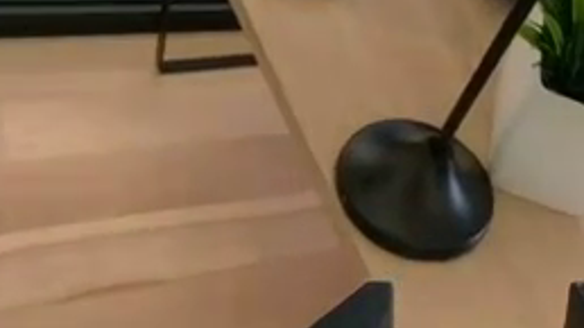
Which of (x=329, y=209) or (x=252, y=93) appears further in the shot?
(x=252, y=93)

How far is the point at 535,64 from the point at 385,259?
0.094 m

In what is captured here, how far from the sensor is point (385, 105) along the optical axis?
33.4 cm

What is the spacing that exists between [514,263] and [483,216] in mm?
24

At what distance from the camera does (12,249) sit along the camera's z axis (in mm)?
414

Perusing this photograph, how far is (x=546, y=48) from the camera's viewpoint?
25.6 cm

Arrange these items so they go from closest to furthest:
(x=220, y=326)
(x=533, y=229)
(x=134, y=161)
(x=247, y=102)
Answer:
(x=533, y=229)
(x=220, y=326)
(x=134, y=161)
(x=247, y=102)

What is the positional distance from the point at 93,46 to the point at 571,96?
0.348 meters

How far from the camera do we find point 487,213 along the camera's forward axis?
0.974 ft

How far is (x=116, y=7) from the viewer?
1.711 feet

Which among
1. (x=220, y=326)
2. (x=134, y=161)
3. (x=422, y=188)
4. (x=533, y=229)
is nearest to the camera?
(x=422, y=188)

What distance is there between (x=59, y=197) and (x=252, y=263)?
11.4cm

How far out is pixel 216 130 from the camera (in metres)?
0.495

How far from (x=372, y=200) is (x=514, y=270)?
67 mm

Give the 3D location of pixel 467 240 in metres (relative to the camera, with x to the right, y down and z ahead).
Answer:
(0.071, 0.031, 0.287)

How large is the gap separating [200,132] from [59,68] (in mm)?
96

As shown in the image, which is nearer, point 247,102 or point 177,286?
point 177,286

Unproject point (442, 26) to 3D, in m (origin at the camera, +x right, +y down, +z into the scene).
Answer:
(0.080, -0.073, 0.380)

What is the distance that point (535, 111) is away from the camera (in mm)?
271

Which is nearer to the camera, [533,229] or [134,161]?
[533,229]

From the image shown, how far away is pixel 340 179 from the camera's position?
0.296 meters

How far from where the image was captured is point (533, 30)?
0.254 m

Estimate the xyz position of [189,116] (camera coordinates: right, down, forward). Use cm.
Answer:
(-6.4, -3.1, 49.7)
